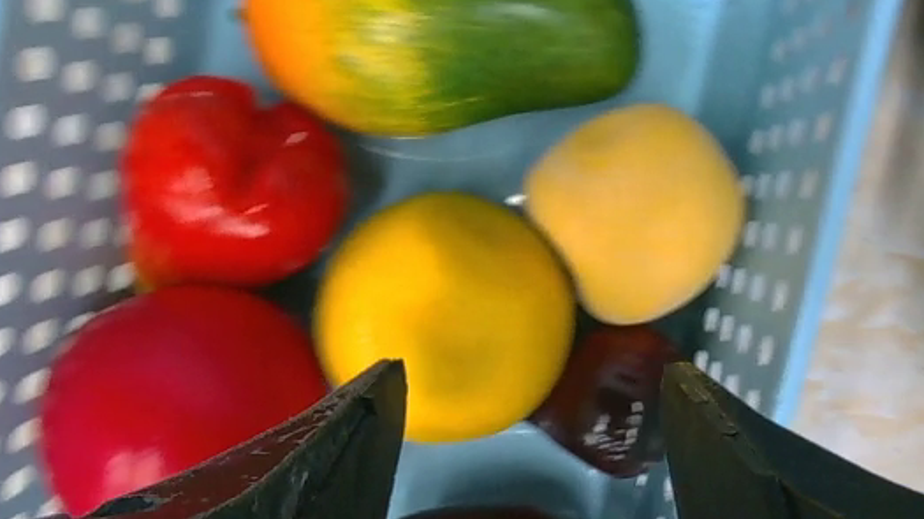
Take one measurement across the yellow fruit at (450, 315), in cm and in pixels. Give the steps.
Real size ≈ 7.3 cm
Edges: (347, 237), (548, 391)
Apparent size = sqrt((548 - 347)^2 + (391 - 237)^2) = 253 px
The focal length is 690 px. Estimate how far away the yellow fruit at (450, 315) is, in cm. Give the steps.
Depth = focal length * real size / apparent size = 690 * 7.3 / 253 = 19.9 cm
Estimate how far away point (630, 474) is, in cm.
21.5
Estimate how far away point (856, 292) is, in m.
0.252
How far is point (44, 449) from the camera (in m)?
0.187
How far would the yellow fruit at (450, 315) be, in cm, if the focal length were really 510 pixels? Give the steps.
Depth = focal length * real size / apparent size = 510 * 7.3 / 253 = 14.7 cm
